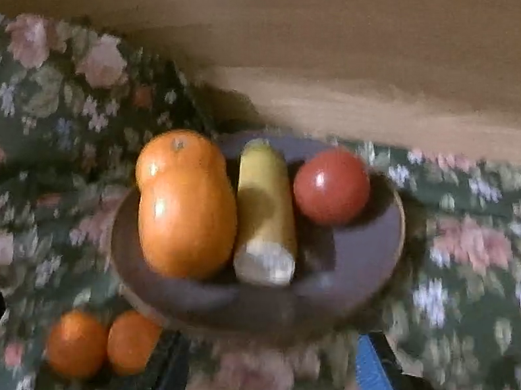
To set a sponge in the opposite half of the image from the part of the dark plate at x=347, y=268, should the robot put it in the right or left half? left
Which vertical edge of the picture, right or left, is nearest to the dark plate at x=347, y=268? right
